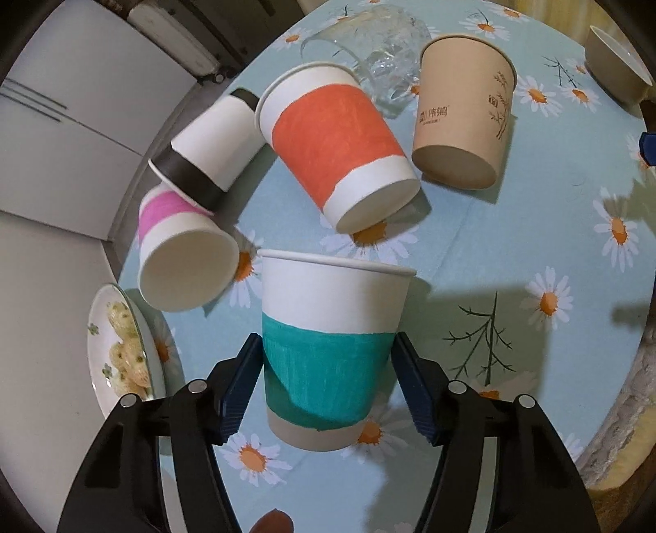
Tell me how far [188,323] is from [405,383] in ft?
0.61

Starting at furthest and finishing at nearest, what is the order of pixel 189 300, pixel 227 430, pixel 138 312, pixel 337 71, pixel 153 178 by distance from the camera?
pixel 153 178, pixel 138 312, pixel 189 300, pixel 337 71, pixel 227 430

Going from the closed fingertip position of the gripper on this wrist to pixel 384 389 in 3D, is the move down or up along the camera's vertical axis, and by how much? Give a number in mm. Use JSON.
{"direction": "down", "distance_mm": 35}

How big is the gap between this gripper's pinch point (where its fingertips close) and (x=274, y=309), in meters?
0.04

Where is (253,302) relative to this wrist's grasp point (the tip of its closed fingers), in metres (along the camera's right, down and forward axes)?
(-0.054, -0.014, 0.048)

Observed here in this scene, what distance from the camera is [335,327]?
9.0 cm

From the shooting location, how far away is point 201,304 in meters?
0.18

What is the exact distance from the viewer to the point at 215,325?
188mm

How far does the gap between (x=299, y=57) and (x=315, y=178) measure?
0.710ft

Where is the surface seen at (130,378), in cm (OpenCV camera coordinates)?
(-19.9, 10.4, 18.1)

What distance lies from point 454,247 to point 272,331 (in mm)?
113

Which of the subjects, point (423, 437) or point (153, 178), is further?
point (153, 178)

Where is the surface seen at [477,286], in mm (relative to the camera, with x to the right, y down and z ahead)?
(88, 7, 132)

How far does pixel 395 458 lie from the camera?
0.13m

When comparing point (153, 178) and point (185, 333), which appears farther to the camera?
point (153, 178)

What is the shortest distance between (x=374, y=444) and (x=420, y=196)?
6.47 inches

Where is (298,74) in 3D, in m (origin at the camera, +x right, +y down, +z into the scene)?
(-0.018, -0.114, 0.110)

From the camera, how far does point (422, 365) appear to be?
89 millimetres

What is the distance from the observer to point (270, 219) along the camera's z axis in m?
0.18

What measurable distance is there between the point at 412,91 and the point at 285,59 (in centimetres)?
16.5

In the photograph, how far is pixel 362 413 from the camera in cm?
10.5

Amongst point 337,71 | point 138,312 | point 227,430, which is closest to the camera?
point 227,430

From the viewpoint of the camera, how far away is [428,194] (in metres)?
0.15

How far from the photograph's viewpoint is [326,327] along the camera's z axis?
0.295 ft

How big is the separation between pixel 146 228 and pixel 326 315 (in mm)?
144

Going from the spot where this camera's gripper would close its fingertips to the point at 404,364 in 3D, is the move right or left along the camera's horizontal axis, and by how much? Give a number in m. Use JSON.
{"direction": "right", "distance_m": 0.032}

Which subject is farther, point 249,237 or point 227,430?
point 249,237
